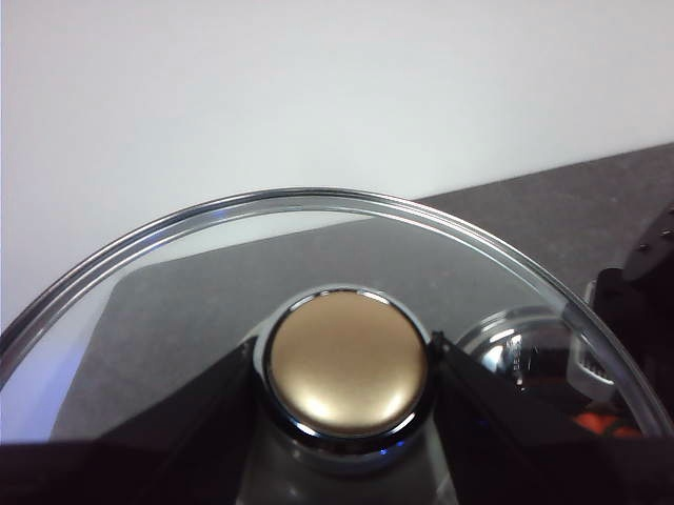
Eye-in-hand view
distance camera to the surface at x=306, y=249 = 82.0cm.
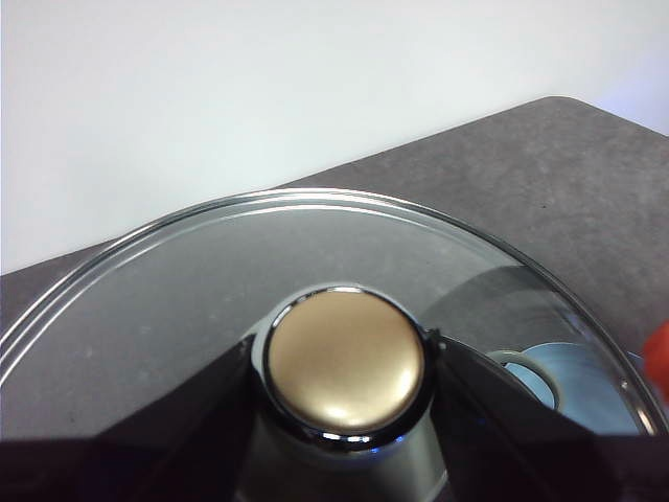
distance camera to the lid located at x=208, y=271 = 66.3cm.
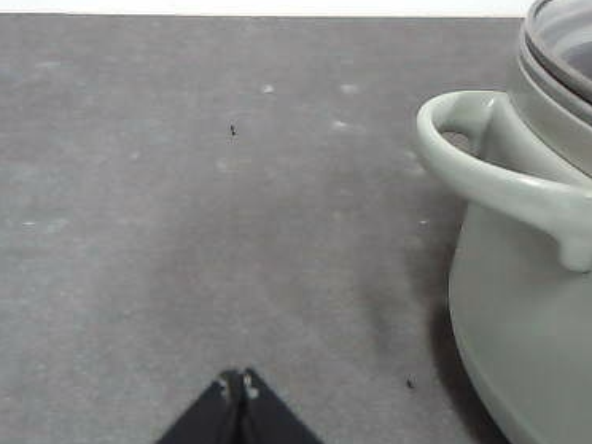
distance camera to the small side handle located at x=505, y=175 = 19.6cm.
